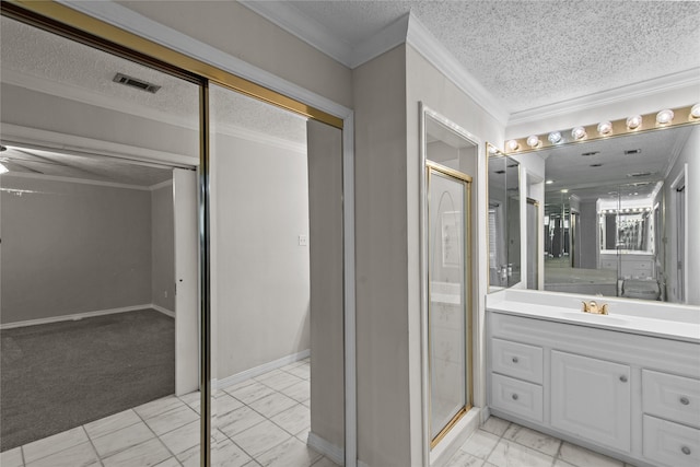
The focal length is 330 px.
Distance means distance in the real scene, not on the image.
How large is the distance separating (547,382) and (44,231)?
2.87 metres

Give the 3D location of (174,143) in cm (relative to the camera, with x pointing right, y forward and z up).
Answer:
(-74, 138, 38)

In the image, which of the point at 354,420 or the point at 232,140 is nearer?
the point at 232,140

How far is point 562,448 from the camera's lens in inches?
85.2

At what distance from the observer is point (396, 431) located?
1.77m

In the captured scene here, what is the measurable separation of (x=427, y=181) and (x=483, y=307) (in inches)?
46.7

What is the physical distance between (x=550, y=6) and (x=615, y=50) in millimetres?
690

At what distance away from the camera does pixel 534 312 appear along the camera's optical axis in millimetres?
2467

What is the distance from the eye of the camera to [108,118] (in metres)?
1.22

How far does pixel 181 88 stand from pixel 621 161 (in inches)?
116

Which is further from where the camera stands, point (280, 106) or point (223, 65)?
point (280, 106)

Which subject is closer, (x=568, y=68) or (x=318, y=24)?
(x=318, y=24)

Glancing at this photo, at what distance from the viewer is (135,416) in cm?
134

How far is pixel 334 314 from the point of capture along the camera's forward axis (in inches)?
76.4

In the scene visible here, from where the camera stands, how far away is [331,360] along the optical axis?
1.93 meters

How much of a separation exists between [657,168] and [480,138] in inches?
48.0

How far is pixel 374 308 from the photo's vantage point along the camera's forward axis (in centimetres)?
187

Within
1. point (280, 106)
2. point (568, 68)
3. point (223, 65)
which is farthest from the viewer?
point (568, 68)

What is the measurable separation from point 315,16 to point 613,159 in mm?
2389

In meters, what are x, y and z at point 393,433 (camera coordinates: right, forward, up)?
(0.23, 1.78, -1.09)

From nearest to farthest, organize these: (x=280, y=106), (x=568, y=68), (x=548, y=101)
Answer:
(x=280, y=106) < (x=568, y=68) < (x=548, y=101)

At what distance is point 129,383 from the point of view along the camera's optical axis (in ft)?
4.36

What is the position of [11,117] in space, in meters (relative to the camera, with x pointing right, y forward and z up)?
(-1.04, 1.01, 0.36)
